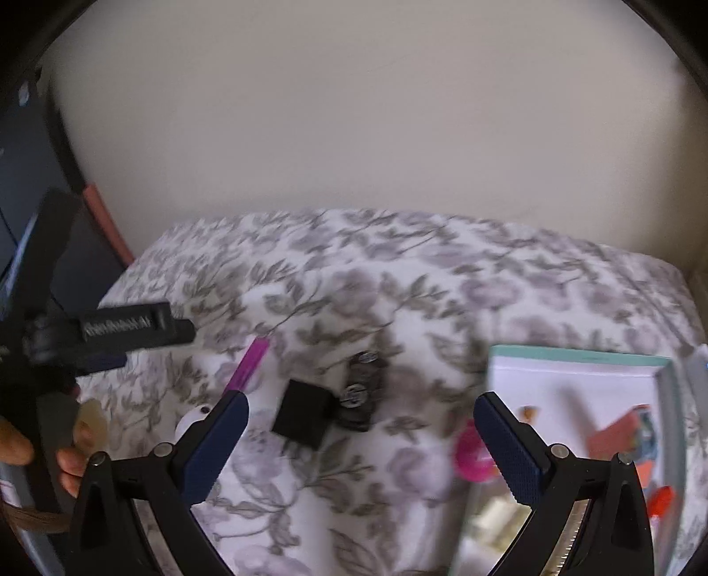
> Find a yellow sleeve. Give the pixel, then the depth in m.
not visible
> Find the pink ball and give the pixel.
x=474, y=451
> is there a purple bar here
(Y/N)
Y
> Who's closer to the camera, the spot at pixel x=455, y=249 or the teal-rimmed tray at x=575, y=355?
the teal-rimmed tray at x=575, y=355
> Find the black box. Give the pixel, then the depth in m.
x=303, y=411, 0.20 metres
